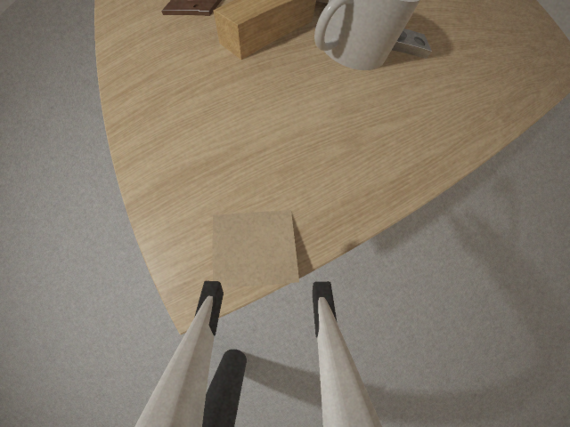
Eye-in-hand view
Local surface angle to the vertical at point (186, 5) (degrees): 88
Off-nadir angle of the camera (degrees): 10
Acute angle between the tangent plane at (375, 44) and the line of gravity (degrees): 0
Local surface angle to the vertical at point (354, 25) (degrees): 0
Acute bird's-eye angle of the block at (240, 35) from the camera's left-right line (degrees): 43
